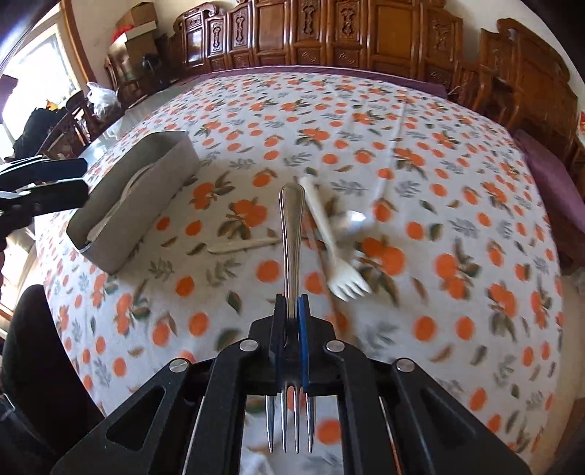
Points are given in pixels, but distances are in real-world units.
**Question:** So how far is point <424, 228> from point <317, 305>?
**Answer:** about 130 mm

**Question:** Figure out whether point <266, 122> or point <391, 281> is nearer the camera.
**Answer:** point <391, 281>

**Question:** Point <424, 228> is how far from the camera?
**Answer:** about 193 mm

